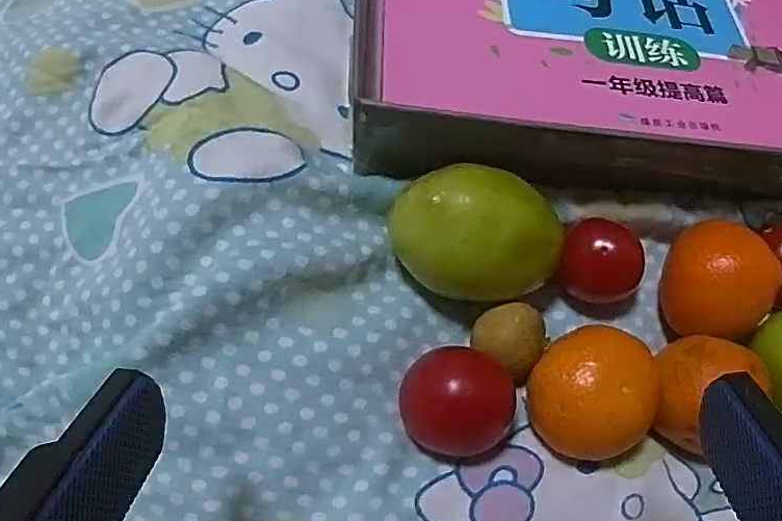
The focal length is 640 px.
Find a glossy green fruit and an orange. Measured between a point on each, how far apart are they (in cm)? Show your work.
Glossy green fruit: at (471, 233), depth: about 17.2 cm
Orange: at (593, 388), depth: about 16.0 cm
Offset across the image: about 5.2 cm
Depth offset = 17.2 - 16.0 = 1.2 cm
Straight-line distance = sqrt(offset across the image^2 + depth offset^2) = sqrt(5.2^2 + 1.2^2) = 5.3 cm
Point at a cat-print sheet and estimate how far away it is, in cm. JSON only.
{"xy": [15, 130], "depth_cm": 18.6}
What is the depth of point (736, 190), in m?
0.212
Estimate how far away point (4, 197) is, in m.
0.174
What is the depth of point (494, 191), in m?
0.177
